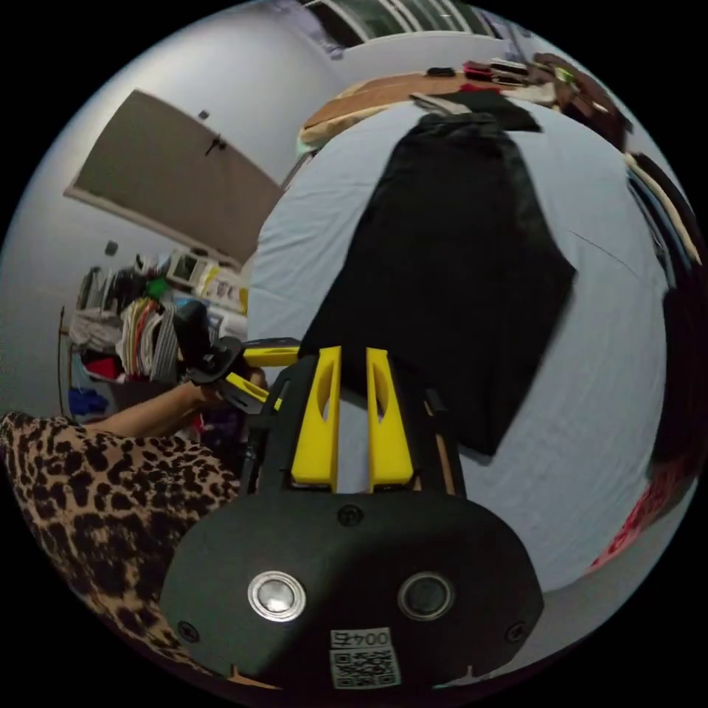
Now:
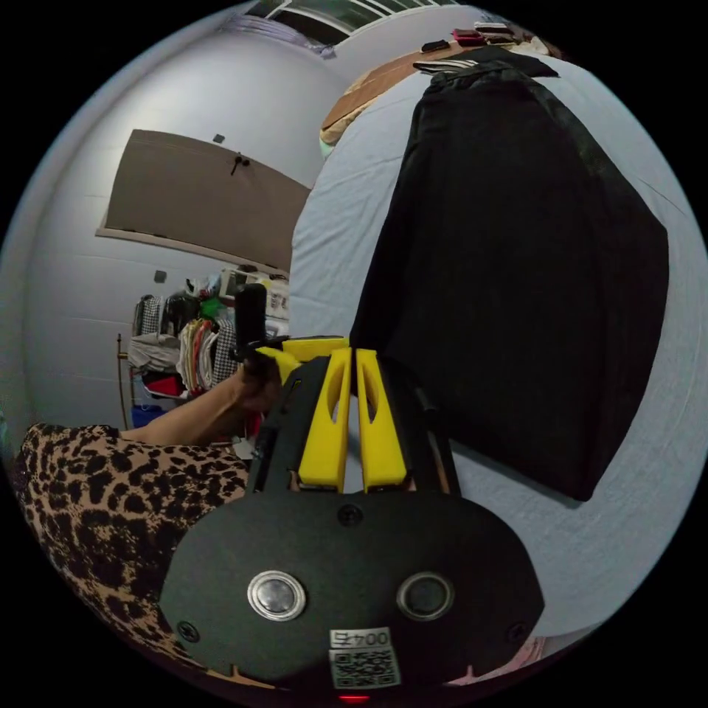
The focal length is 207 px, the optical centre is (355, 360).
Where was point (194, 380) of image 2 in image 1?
[134, 364]
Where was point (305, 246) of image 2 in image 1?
[272, 244]
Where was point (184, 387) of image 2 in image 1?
[122, 370]
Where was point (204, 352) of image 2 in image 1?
[146, 335]
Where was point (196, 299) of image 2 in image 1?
[143, 277]
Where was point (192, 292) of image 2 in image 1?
[141, 269]
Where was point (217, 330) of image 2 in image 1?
[162, 312]
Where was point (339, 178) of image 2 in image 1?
[315, 188]
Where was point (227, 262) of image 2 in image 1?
[180, 243]
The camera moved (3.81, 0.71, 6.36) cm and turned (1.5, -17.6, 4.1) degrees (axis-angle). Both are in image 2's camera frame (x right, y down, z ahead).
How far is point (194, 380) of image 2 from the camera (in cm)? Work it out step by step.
Match in image 1: (134, 364)
Lens distortion: too large to triangulate
Estimated depth ≈ 107.0 cm
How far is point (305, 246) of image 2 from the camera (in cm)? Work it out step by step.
Match in image 1: (272, 244)
Lens distortion: too large to triangulate
Estimated depth ≈ 43.8 cm
